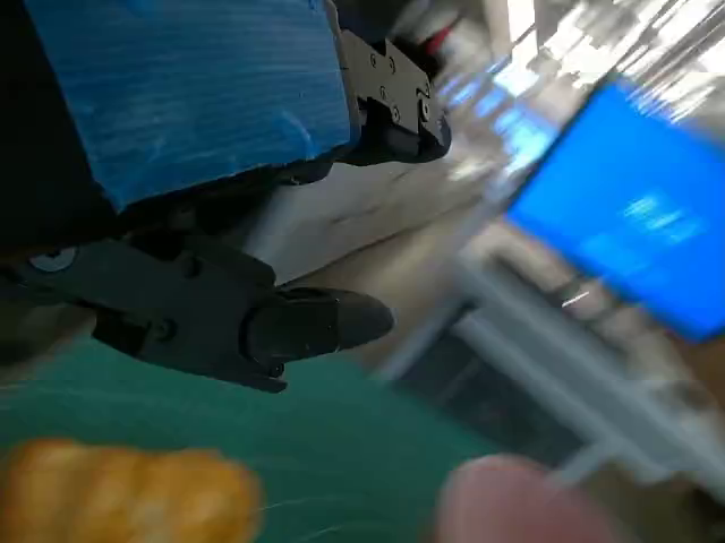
Find the depth of the spot at (214, 414). I need it in m.
Answer:
0.307 m
Which is closer: the spot at (716, 362), the spot at (513, 522)?
Answer:
The spot at (513, 522)
What distance is the spot at (624, 298) from the camera at? I need it in m.
Answer:
1.062 m
